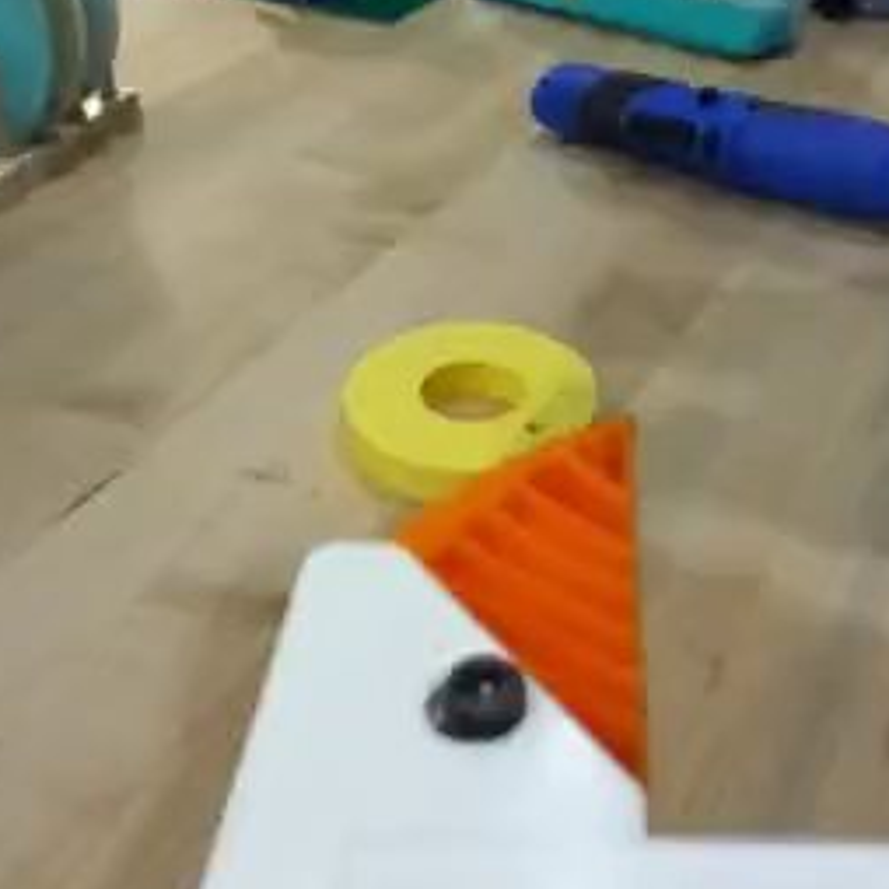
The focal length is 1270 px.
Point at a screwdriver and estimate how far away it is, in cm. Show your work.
Location: (831, 159)
Endpoints: (748, 190), (766, 101)
Apparent span = √((766 - 748)² + (190 - 101)²) = 91 px
True span ≈ 4.2 cm
Depth = focal length × true span / apparent span = 1270 × 4.2 / 91 = 58.6 cm
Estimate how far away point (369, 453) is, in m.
0.428
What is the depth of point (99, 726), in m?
0.345
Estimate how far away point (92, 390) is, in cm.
46.6
